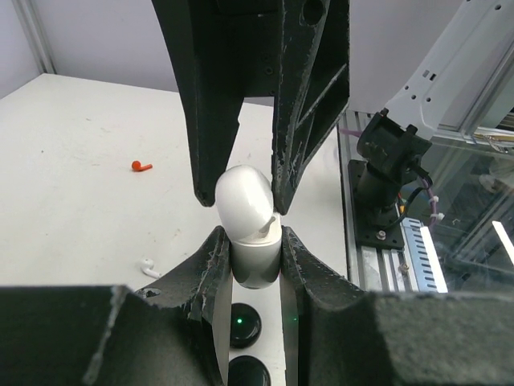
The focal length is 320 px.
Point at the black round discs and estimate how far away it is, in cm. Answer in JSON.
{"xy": [245, 324], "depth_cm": 33.4}
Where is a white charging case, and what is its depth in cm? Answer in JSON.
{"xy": [255, 269], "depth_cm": 12.1}
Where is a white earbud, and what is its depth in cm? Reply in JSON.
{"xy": [148, 268], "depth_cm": 39.1}
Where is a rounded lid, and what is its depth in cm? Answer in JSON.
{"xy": [242, 194], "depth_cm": 11.8}
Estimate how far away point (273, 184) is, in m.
0.133
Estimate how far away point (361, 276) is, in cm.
41.8
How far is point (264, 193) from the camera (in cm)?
12.3
